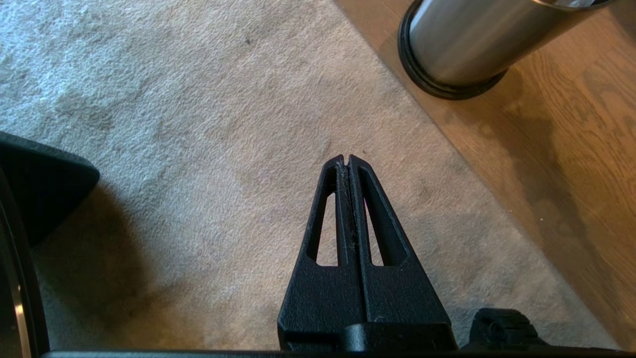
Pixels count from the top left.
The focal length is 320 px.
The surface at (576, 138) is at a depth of 25.6 inches.
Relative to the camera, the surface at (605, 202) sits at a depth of 25.5 inches.
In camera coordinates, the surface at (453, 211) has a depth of 25.2 inches.
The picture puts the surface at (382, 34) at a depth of 25.5 inches.
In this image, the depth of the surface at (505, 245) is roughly 25.2 inches.
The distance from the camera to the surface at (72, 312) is 25.1 inches.
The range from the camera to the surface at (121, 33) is 25.2 inches.
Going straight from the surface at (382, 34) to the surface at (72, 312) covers 32.5 inches.
